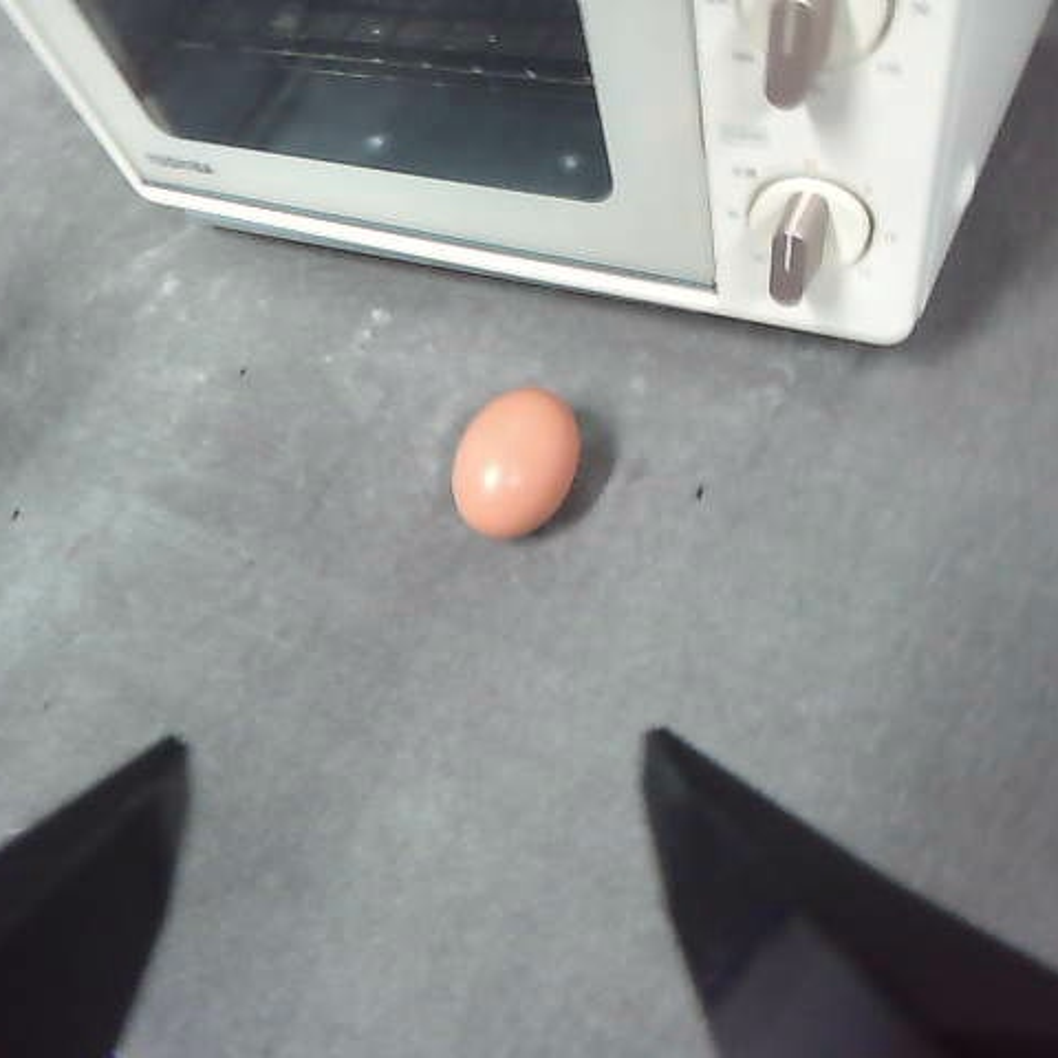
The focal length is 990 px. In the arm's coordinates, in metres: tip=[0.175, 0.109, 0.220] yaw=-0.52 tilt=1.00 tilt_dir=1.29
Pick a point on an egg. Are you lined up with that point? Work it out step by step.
Egg: pixel (519, 459)
Spot straight below the gripper: (663, 1005)
Error right in the picture ≈ -0.020 m
Error up in the picture ≈ 0.166 m
Picture right, in the arm's axes = (cos(yaw), sin(yaw)) = (cos(-0.52), sin(-0.52)) = (0.868, -0.497)
Picture up, in the arm's axes = (-sin(yaw), cos(yaw)) = (0.497, 0.868)
Move = error right · picture right + error up · picture up = -0.020 · (0.868, -0.497) + 0.166 · (0.497, 0.868) = (0.065, 0.154) m
Target = tip + move = (0.175, 0.109) + (0.065, 0.154) = (0.240, 0.263) m
Distance to move = √(0.065² + 0.154²) = 0.167 m
Lined up (within 0.02 m)? 0.167 ≥ 0.02, so no
